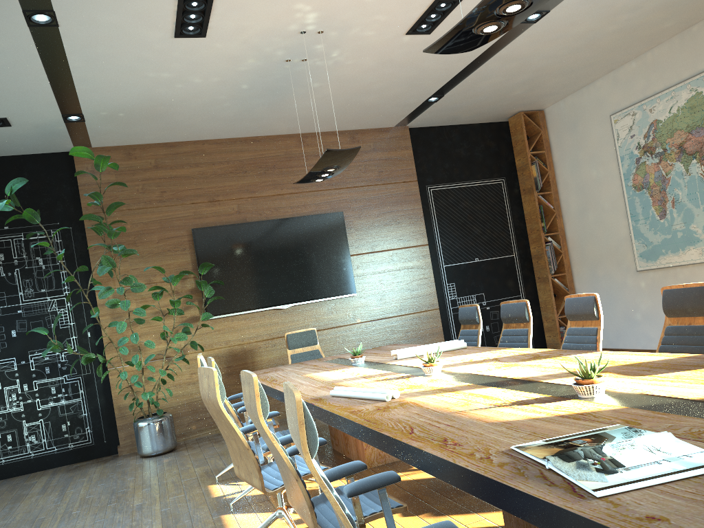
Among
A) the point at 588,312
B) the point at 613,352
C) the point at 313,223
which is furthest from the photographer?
the point at 313,223

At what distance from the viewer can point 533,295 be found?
9398 millimetres

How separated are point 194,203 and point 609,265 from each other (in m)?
5.62

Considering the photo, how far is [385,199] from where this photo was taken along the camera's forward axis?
859 cm

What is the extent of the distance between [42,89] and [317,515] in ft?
15.5

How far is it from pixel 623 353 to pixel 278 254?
5.17 metres

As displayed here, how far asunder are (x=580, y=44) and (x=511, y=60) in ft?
2.44

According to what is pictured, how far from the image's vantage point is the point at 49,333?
7195 mm

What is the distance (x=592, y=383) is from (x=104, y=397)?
6.29 metres

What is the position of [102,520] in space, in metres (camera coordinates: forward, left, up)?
(4.73, 1.94, -1.77)

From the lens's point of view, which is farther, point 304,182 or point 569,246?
point 569,246

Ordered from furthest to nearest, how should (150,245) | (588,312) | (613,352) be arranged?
(150,245) > (588,312) > (613,352)

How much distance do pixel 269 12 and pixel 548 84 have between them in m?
4.48

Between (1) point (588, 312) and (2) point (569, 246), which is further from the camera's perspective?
(2) point (569, 246)

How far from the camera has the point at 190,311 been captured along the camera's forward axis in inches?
301

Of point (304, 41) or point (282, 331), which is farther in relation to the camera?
point (282, 331)

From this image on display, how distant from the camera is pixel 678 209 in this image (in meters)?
7.16

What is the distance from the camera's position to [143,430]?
22.3 ft

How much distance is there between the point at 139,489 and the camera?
547 cm

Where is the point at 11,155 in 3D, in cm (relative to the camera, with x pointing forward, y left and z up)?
(719, 402, 161)

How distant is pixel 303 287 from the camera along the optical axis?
8052 millimetres

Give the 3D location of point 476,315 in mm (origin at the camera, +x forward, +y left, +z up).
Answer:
(6169, -1264, -234)

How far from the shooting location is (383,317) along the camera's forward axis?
847 centimetres
